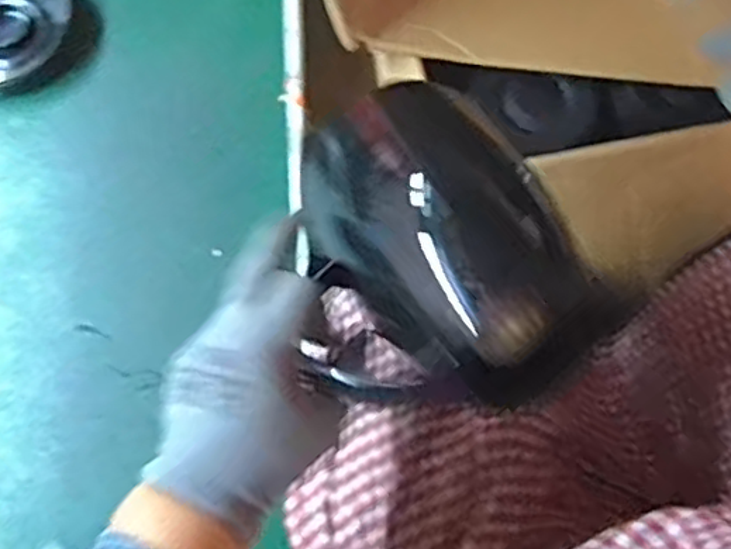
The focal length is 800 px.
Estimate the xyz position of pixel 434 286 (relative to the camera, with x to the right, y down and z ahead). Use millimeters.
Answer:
(33, 4, 375)

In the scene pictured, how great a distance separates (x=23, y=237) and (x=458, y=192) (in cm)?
40.1

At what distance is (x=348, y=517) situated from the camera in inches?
20.03

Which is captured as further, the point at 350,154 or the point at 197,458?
the point at 350,154

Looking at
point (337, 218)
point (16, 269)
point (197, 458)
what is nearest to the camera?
point (197, 458)

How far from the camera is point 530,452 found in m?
0.50

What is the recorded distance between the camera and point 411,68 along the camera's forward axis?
68.4cm

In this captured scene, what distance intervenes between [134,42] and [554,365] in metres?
0.48

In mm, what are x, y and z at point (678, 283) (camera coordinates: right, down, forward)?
(240, 6, 596)

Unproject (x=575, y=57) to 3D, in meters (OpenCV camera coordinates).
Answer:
(0.198, -0.205, 0.718)

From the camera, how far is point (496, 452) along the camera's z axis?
1.594 feet

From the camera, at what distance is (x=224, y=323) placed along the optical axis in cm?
39.5

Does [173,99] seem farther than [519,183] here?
Yes

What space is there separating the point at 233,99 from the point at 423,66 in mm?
167

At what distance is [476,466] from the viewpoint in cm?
48.2

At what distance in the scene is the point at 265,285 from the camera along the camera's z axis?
0.40 meters

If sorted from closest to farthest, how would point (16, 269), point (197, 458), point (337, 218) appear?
point (197, 458) → point (337, 218) → point (16, 269)

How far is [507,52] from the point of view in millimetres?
722

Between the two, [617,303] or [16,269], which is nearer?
[617,303]

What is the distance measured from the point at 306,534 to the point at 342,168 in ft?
0.77

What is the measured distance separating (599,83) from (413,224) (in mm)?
368

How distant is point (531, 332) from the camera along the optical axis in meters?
0.38

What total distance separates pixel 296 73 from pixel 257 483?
1.273 ft
